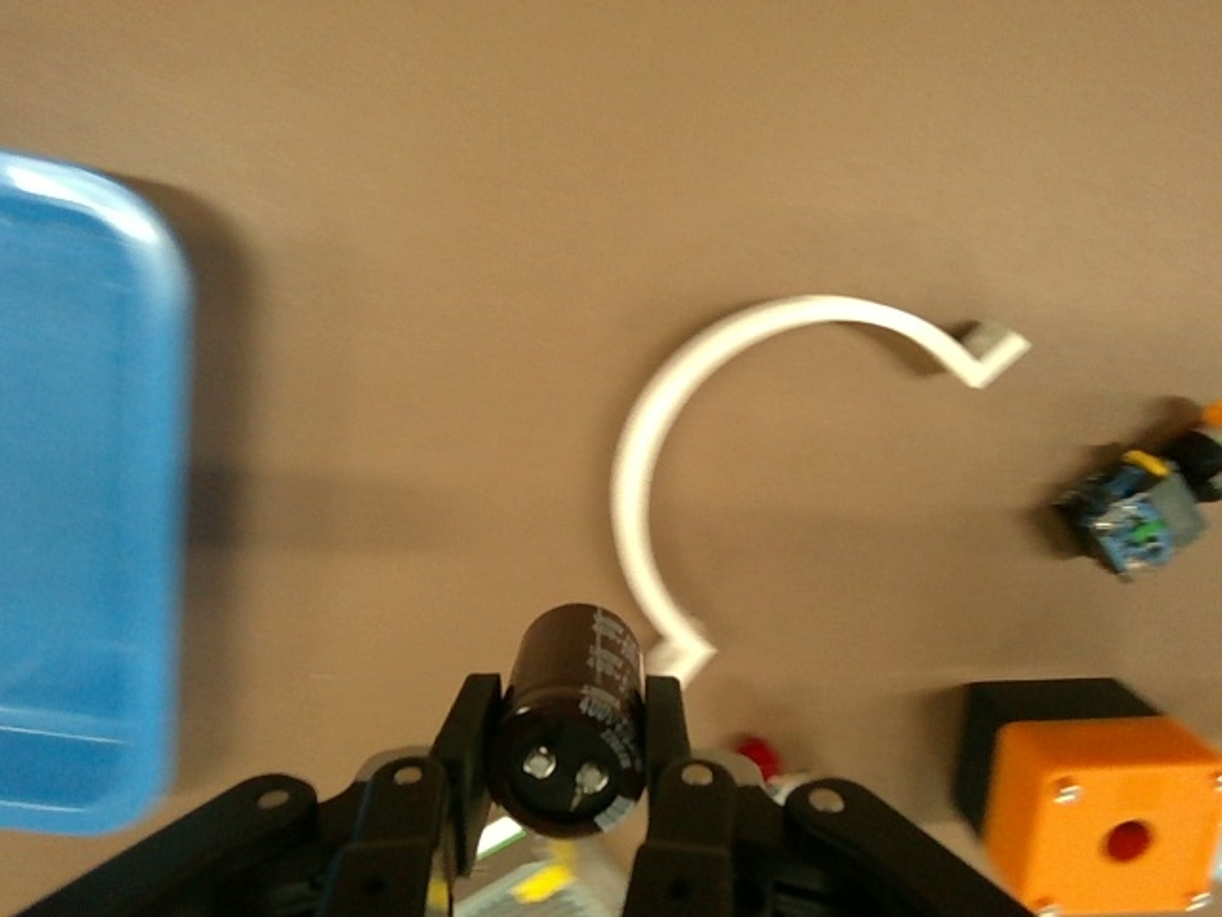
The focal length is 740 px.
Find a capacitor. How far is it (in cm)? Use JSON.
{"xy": [573, 681], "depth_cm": 14.2}
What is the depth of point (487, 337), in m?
0.289
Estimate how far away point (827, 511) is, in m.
0.315
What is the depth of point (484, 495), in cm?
30.6
